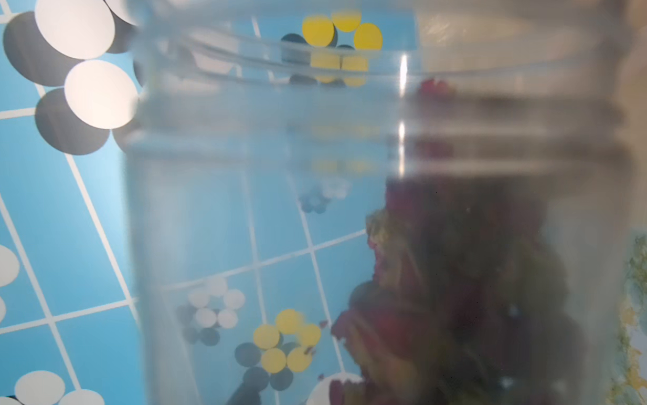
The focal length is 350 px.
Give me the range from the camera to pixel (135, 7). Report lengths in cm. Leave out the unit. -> 32.9
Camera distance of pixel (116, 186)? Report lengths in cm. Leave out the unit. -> 36.7
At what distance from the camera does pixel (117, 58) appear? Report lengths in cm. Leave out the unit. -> 34.2
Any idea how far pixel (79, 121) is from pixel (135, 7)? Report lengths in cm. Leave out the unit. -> 10.9
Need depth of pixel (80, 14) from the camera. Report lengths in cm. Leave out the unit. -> 32.9
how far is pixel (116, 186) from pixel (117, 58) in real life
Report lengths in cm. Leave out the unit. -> 11.1
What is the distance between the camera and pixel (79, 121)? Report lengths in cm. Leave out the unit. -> 34.9
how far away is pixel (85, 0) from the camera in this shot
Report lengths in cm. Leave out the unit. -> 32.7
